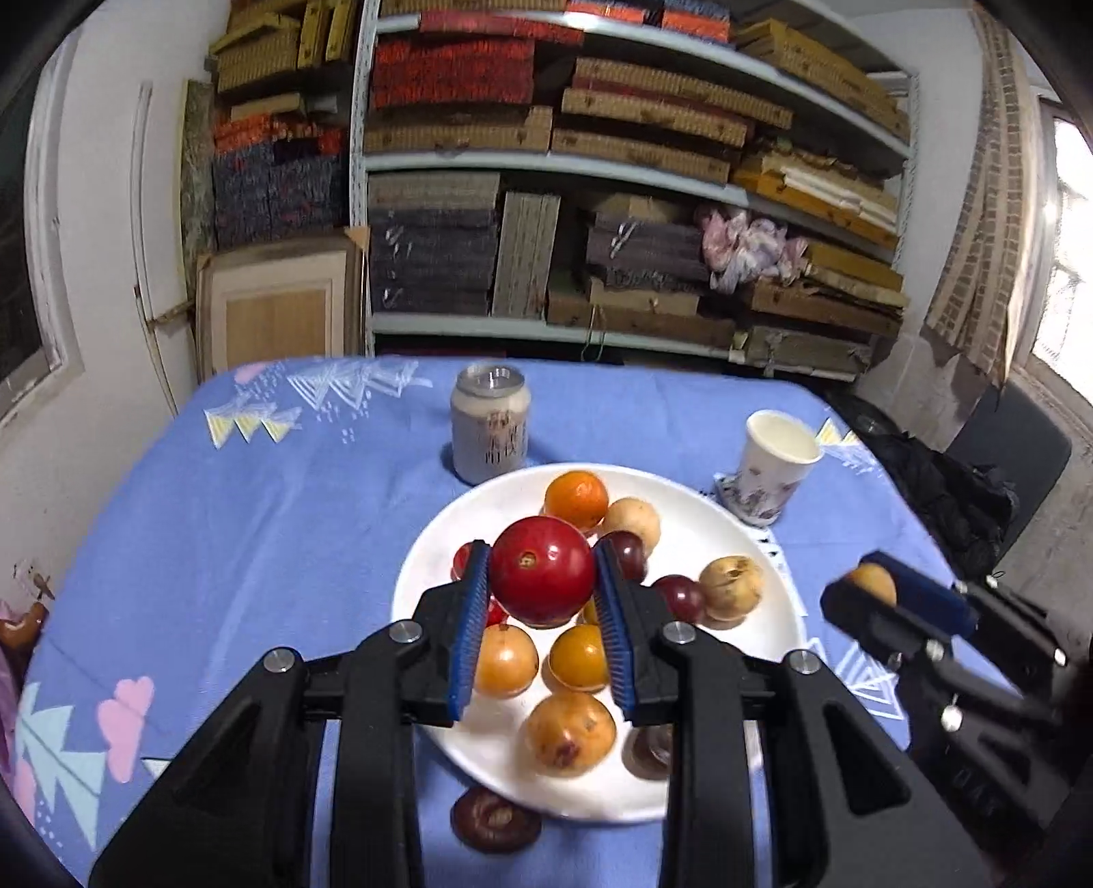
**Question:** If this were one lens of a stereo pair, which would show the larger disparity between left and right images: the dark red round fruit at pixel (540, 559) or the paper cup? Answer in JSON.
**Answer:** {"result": "the dark red round fruit"}

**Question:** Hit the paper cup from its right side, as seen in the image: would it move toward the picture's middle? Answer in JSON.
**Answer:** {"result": "yes"}

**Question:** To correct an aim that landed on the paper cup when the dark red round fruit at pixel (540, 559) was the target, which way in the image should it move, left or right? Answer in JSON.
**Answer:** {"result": "left"}

